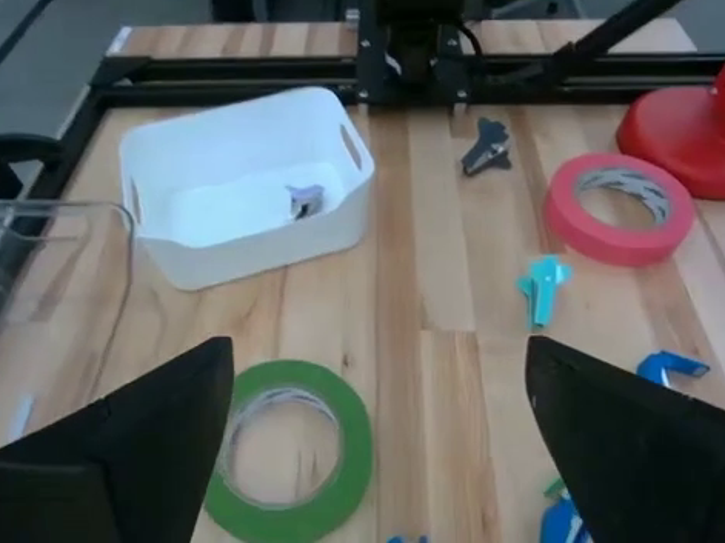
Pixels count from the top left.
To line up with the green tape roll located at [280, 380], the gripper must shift left.
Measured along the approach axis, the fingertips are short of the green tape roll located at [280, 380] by 8.1 inches.
